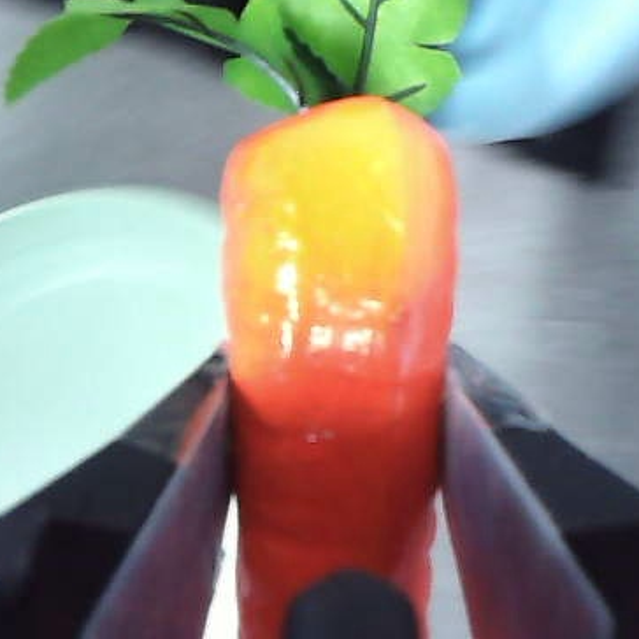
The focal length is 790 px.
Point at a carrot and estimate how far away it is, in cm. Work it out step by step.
Pixel: (337, 192)
Opposite edges: (231, 369), (443, 364)
Size in the image = √((443 − 231)² + (369 − 364)²) = 212 px
Actual size ≈ 3.1 cm
Distance = focal length × actual size / size in the image = 790 × 3.1 / 212 = 11.6 cm
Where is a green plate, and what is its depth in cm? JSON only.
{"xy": [30, 339], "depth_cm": 30.9}
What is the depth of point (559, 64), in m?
0.19
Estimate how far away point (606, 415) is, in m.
0.26
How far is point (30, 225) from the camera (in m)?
0.33
